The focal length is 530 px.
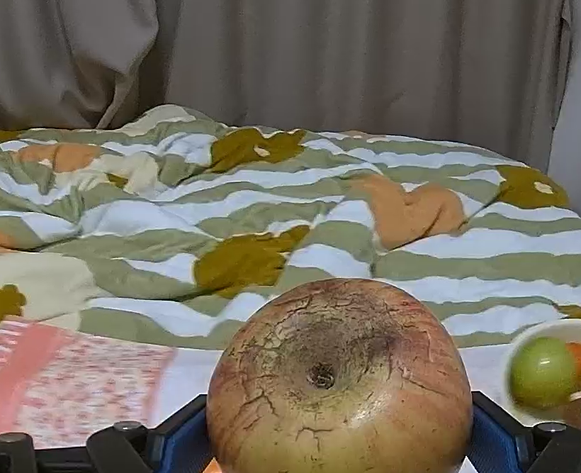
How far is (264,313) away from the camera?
0.14 meters

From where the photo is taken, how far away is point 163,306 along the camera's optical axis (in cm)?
76.6

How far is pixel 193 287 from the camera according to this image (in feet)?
2.60

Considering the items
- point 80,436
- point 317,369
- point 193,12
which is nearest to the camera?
point 317,369

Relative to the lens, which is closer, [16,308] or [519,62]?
[16,308]

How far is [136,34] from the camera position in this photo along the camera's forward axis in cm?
120.6

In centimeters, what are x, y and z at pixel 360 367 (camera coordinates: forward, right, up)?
(11.5, 1.5, -2.9)

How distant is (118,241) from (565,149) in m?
1.16

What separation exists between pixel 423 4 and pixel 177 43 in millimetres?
664

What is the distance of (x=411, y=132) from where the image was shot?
5.000 ft

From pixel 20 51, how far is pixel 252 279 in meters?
0.96

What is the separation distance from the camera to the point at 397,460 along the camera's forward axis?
0.342 feet

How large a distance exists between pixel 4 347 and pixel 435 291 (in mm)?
640

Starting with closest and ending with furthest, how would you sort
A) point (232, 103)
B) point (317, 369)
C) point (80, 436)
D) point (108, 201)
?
point (317, 369) < point (80, 436) < point (108, 201) < point (232, 103)

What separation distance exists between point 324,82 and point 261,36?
22.1 centimetres

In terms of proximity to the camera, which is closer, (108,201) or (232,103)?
(108,201)

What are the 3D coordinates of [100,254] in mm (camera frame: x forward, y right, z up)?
(843, -316, -25)

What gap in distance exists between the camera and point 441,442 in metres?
0.11

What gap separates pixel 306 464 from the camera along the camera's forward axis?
106 millimetres

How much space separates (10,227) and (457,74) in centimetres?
124.0

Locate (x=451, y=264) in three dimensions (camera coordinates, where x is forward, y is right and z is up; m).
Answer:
(0.894, 0.280, -0.048)

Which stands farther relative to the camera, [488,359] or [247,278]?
[247,278]

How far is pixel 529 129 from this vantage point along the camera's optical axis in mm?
1420
